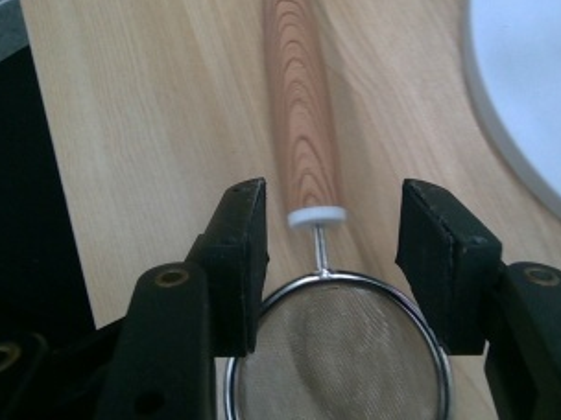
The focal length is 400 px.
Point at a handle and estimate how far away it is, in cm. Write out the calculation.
Pixel: (305, 133)
Edges: (272, 103), (327, 97)
Apparent span = √((327 - 272)² + (103 - 97)²) = 55 px
Real span ≈ 2.0 cm
Depth = focal length × real span / apparent span = 400 × 2.0 / 55 = 14.5 cm
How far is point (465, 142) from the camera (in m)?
0.15
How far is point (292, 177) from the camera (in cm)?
13.5
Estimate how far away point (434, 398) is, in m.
0.14
